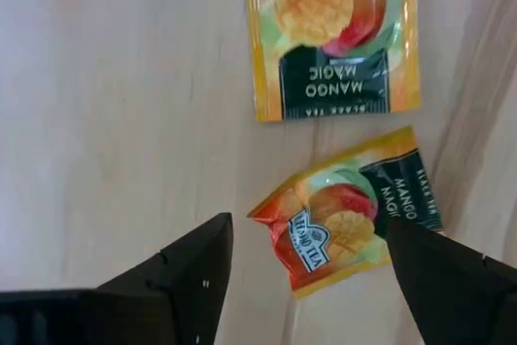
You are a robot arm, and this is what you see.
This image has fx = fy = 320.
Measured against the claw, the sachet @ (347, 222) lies right.
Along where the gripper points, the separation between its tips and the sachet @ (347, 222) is 2.7 cm.
